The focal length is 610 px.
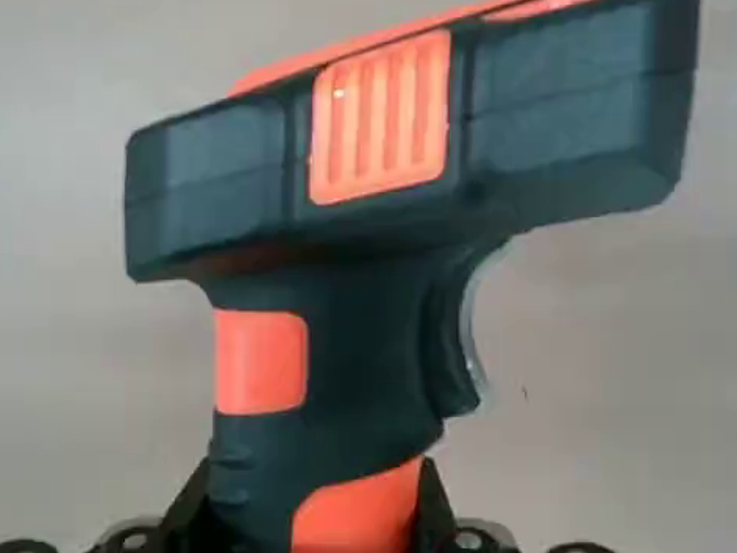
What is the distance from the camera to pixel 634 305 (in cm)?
39.1

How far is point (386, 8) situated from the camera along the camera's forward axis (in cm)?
40.0

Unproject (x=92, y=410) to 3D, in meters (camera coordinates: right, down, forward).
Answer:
(-0.216, 0.105, 0.465)

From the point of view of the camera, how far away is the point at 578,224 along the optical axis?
0.394 metres

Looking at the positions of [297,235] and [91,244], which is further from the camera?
[91,244]

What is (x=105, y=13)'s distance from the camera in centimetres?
43.2

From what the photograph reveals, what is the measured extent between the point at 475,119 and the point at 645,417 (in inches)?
14.11

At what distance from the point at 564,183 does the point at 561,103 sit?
0.041 feet

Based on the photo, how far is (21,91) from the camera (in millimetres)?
449

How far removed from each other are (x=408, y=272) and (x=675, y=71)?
0.189 ft

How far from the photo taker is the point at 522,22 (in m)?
0.098

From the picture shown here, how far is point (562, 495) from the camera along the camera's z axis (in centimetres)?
41.0

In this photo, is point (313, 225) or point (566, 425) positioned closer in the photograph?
point (313, 225)

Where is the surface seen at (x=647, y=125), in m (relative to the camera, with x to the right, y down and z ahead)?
(0.041, -0.022, 0.091)

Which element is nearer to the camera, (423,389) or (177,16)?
(423,389)

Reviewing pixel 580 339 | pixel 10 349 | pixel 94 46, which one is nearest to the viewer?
pixel 580 339

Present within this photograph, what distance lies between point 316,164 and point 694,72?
0.204ft

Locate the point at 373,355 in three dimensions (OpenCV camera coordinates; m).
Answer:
(0.001, 0.016, 0.126)

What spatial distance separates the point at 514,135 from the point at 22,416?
0.502 m

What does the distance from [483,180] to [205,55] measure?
376mm

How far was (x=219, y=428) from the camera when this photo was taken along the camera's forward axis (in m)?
0.137

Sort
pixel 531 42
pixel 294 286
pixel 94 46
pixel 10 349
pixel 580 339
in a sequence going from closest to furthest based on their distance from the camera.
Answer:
pixel 531 42 → pixel 294 286 → pixel 580 339 → pixel 94 46 → pixel 10 349

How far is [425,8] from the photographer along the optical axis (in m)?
0.396
